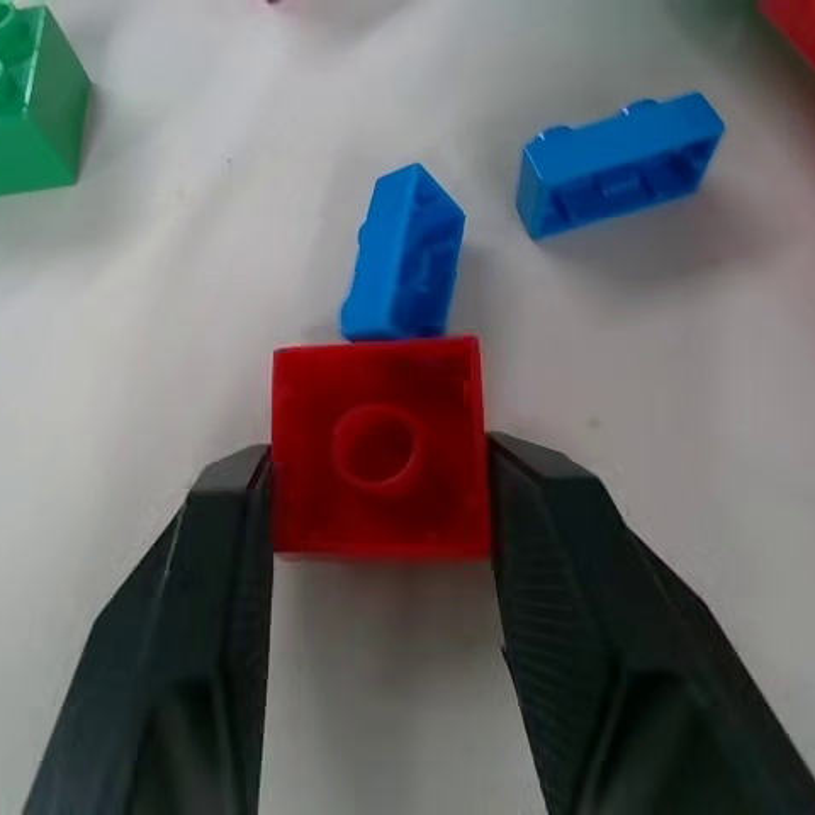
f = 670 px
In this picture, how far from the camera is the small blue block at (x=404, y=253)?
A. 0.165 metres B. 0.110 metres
B
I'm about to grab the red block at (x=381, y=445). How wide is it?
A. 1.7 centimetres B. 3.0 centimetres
B
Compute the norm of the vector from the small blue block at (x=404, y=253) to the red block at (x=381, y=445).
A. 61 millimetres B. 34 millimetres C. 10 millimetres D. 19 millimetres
B
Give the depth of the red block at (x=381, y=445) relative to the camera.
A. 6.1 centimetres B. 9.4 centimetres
B
